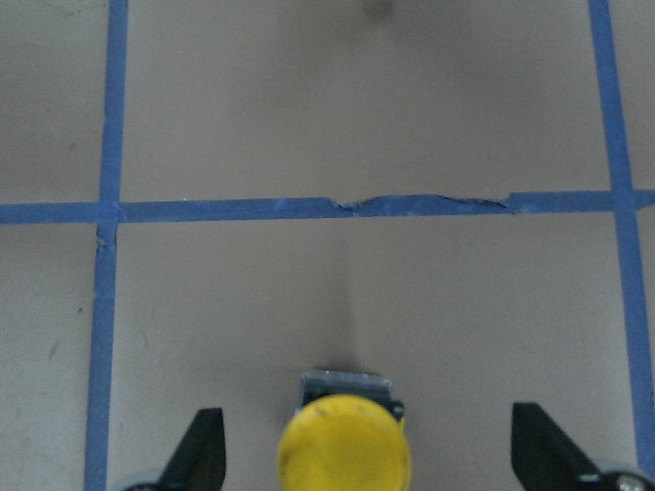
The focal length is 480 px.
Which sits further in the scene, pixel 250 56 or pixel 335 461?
pixel 250 56

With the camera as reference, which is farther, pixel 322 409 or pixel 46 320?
pixel 46 320

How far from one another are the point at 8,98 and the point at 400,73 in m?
0.193

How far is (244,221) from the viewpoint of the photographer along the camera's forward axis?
223 millimetres

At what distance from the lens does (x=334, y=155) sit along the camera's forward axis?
225 mm

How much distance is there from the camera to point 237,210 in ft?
0.734

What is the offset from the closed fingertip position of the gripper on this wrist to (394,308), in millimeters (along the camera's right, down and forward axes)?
(18, -30, 56)

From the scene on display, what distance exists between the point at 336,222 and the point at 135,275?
0.318ft

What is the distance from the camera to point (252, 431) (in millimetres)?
213

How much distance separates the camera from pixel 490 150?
0.222 metres

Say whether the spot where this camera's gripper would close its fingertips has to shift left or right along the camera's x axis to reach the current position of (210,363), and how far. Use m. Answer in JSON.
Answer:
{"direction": "left", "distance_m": 0.066}

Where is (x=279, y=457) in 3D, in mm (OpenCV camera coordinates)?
(-14, 62, 139)

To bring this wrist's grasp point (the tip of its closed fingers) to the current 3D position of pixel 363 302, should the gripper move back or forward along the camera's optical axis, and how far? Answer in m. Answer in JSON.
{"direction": "forward", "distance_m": 0.057}

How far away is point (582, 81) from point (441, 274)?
0.374 ft

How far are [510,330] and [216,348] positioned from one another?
133mm

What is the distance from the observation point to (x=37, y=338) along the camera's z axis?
22.0 cm

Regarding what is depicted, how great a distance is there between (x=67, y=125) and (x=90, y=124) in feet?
0.039

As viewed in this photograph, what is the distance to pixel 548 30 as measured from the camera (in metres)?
0.227

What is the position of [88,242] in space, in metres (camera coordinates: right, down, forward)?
(-0.114, -0.002, 0.224)

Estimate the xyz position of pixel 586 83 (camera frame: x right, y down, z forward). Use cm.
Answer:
(12.2, -7.7, 22.4)

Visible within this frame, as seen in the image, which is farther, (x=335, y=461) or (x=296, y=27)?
(x=296, y=27)

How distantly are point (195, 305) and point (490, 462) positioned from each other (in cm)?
14.9

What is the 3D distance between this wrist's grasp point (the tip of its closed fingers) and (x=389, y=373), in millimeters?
55

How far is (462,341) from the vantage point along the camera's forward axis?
0.214 metres

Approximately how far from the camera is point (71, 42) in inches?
9.28
